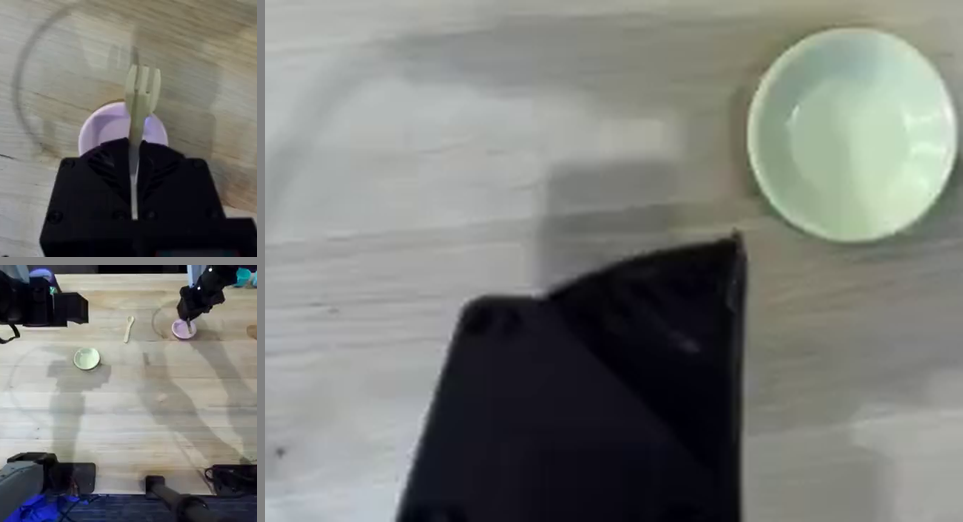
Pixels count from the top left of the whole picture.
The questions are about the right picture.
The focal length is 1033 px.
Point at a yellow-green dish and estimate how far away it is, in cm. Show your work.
Pixel: (851, 134)
Opposite edges: (746, 135), (958, 135)
Size in pixels = 958 - 746 = 212 px
Actual size ~ 8.1 cm
Distance = focal length * actual size / size in pixels = 1033 * 8.1 / 212 = 39.5 cm
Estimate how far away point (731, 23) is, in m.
0.39
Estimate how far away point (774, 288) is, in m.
0.40
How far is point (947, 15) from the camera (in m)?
0.40
